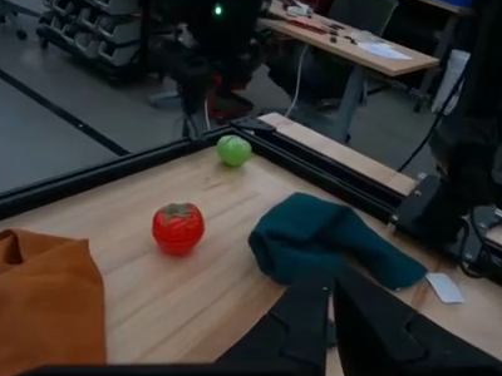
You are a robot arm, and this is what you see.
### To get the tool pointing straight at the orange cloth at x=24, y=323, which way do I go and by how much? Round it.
left by 20cm / down by 11cm

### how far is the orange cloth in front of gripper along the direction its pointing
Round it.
14cm

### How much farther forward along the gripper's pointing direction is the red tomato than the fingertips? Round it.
29cm

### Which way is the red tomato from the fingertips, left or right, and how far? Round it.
left by 13cm

